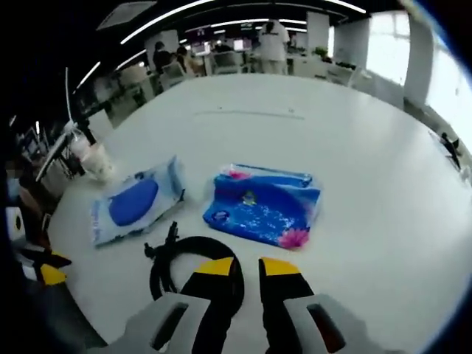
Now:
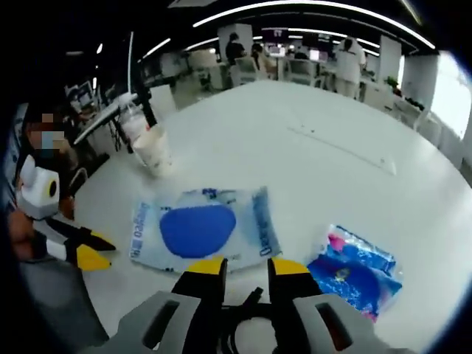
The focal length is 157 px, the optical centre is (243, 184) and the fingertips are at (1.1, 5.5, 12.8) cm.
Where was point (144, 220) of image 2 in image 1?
[98, 212]
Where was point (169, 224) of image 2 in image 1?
[115, 207]
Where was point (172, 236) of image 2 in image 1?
[118, 214]
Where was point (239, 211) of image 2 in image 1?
[159, 178]
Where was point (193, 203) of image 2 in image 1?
[128, 186]
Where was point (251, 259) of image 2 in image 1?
[168, 206]
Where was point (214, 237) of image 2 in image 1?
[145, 202]
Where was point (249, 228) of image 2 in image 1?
[166, 186]
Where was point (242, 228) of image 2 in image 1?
[161, 188]
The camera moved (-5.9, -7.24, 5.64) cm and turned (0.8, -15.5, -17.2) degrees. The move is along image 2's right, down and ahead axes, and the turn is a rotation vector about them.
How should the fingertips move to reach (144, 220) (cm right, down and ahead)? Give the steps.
Same point in image 1: (98, 212)
Lens distortion: too large to triangulate
Depth ≈ 19.5 cm
Right of the camera ≈ -14.7 cm
Down from the camera ≈ 5.4 cm
From the fingertips = (right, down, depth) − fingertips = (-14.7, 5.4, 19.5) − (1.1, 5.5, 12.8) = (-15.8, -0.1, 6.7) cm
Between the fingers? no
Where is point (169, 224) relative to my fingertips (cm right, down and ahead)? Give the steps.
Same point in image 1: (115, 207)
Lens distortion: too large to triangulate
Depth ≈ 19.6 cm
Right of the camera ≈ -10.2 cm
Down from the camera ≈ 5.6 cm
From the fingertips = (right, down, depth) − fingertips = (-10.2, 5.6, 19.6) − (1.1, 5.5, 12.8) = (-11.3, 0.1, 6.8) cm
Between the fingers? no
